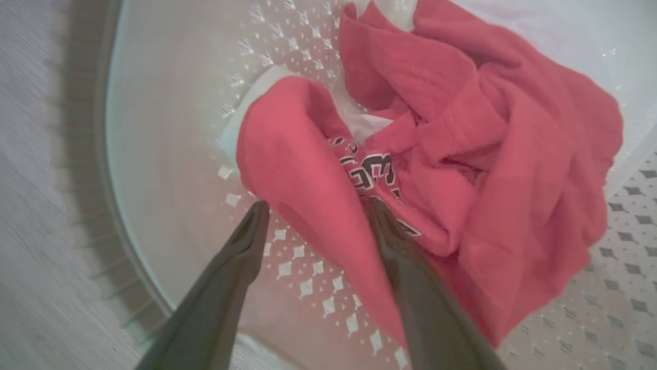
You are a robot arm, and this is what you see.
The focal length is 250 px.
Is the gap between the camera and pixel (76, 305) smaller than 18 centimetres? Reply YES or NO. NO
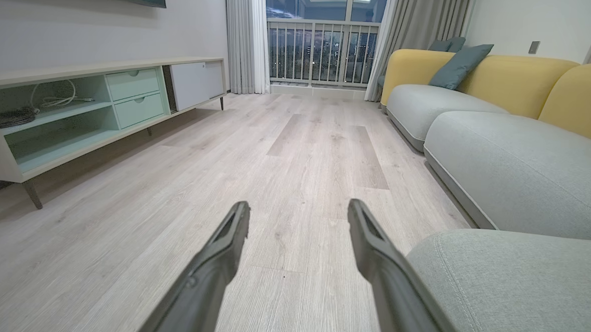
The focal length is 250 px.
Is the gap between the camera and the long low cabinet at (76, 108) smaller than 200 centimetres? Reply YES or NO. YES
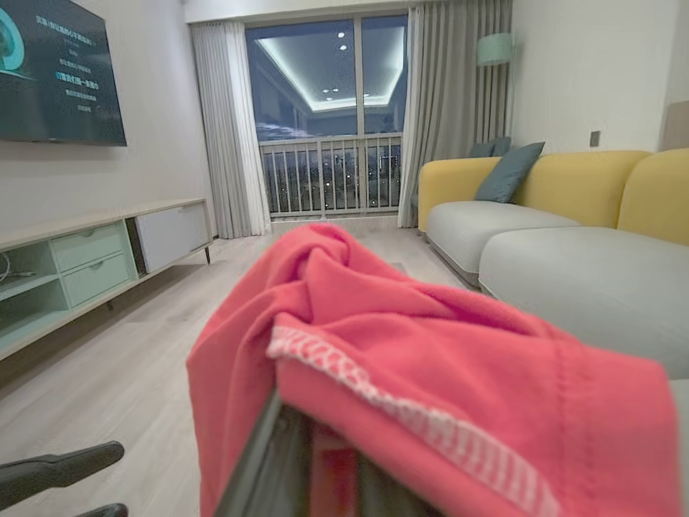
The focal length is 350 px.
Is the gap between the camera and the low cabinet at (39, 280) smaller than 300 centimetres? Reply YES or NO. YES
